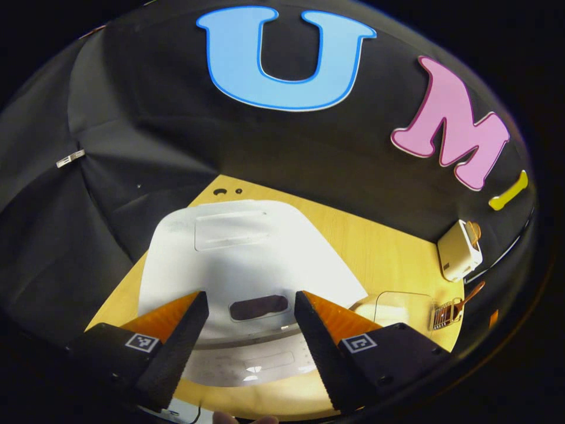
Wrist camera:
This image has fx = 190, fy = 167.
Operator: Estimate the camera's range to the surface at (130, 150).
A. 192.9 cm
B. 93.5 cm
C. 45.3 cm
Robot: C.
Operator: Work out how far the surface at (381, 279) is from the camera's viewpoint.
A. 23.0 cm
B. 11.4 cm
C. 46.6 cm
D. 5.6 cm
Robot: C.
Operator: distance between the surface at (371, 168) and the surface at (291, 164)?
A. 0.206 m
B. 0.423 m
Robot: A.
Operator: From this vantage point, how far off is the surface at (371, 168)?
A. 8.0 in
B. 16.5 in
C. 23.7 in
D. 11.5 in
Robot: B.
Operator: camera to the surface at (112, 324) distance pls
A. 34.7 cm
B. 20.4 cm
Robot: B.
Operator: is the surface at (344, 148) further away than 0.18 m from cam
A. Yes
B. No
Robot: A.
